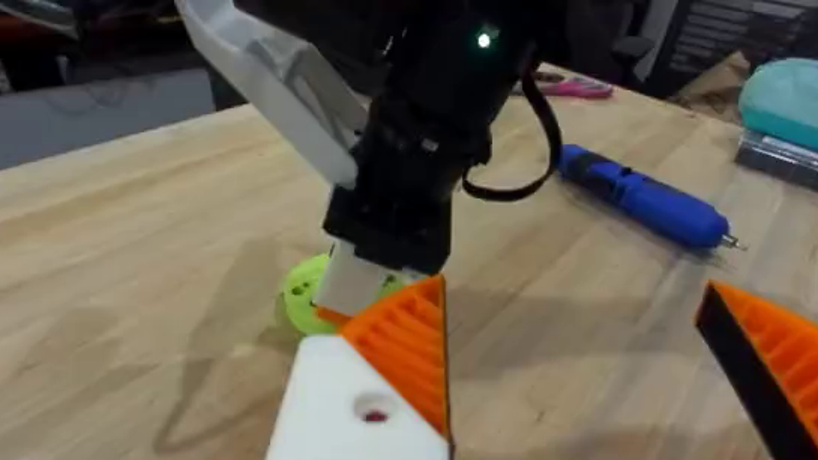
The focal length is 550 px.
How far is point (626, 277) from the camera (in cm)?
49.4
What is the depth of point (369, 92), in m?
0.763
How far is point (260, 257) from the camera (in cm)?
45.1
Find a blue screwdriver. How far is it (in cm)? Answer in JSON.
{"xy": [676, 215], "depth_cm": 52.9}
